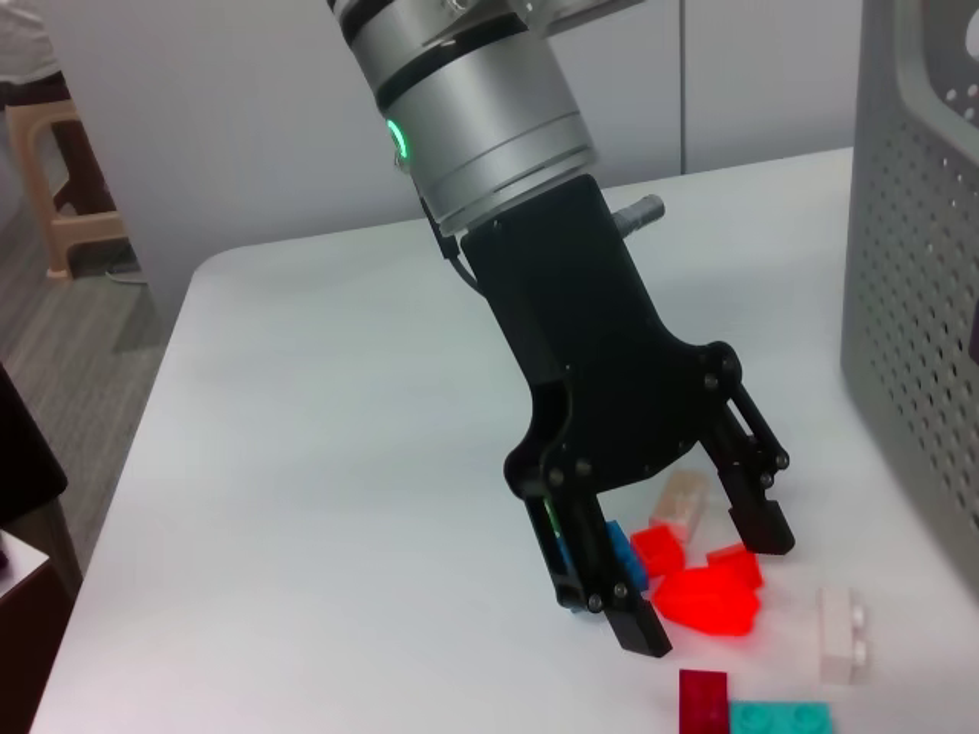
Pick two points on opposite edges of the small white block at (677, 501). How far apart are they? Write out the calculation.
Actual span: about 1.8 cm
Edges: (661, 494), (702, 512)
Span in the image = sqrt((702 - 661)^2 + (512 - 494)^2) = 45 px
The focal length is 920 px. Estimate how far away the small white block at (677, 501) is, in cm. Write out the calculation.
Depth = focal length * actual span / span in the image = 920 * 1.8 / 45 = 36.8 cm
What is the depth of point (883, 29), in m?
0.318
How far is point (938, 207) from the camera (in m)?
0.306
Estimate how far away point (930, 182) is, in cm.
30.8
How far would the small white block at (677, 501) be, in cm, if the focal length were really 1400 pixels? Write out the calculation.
Depth = focal length * actual span / span in the image = 1400 * 1.8 / 45 = 56.0 cm
